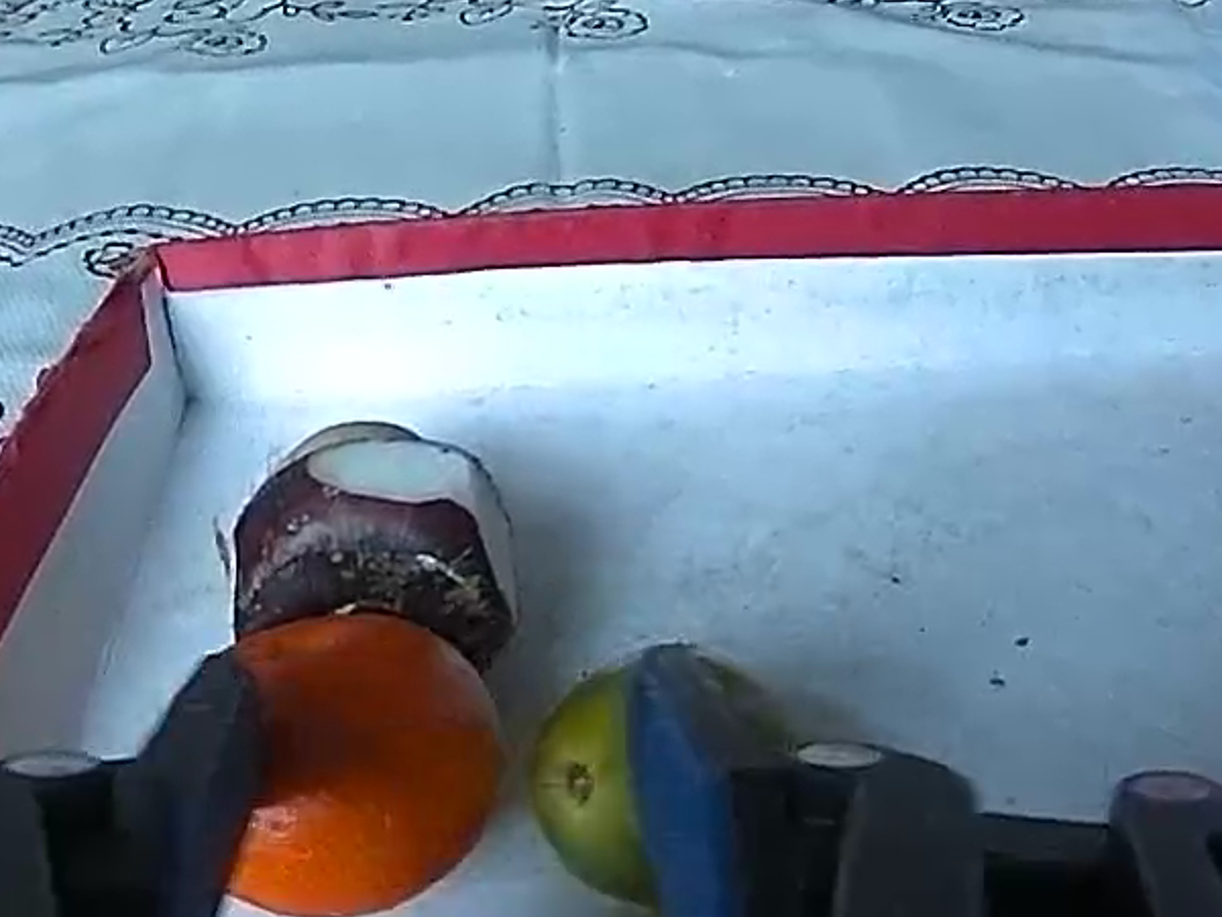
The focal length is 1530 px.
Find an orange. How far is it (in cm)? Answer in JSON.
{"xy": [377, 722], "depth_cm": 17.3}
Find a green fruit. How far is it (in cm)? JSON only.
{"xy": [581, 759], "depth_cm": 17.6}
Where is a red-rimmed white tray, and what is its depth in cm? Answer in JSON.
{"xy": [976, 475], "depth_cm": 25.3}
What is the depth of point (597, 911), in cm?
18.6
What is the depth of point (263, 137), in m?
0.415
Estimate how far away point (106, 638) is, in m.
0.237
